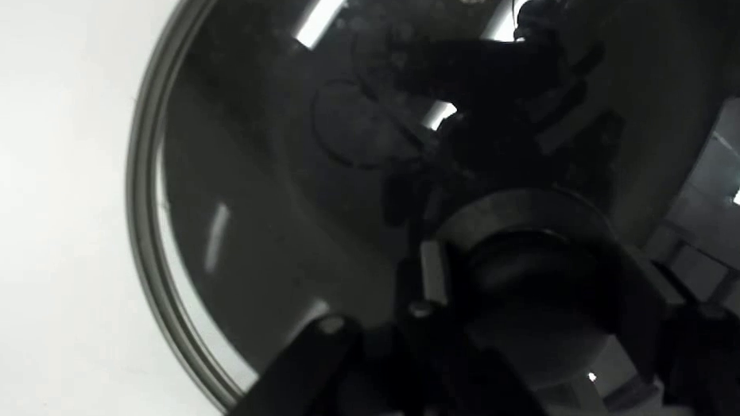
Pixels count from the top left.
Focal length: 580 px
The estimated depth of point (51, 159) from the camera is 34.5 cm.
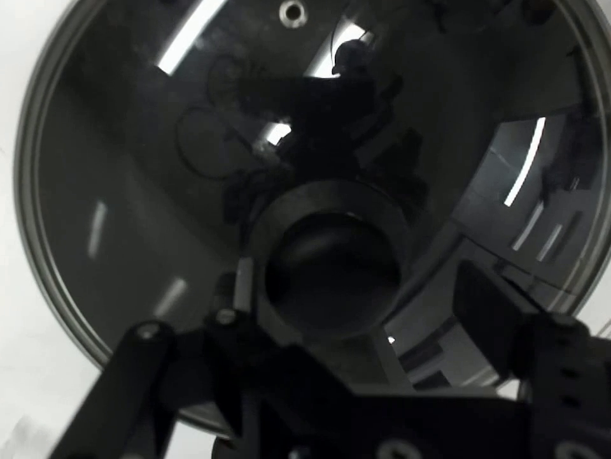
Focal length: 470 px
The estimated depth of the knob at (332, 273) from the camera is 16.3 cm.
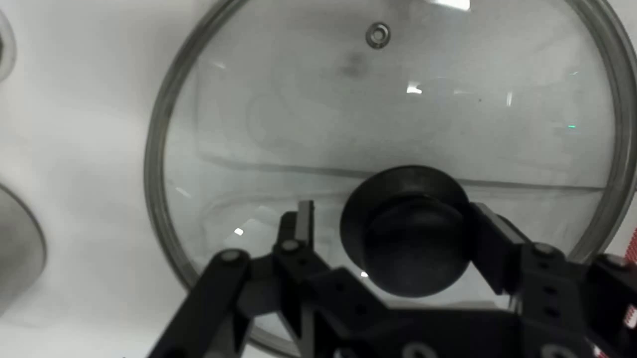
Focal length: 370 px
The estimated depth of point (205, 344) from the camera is 8.3 cm.
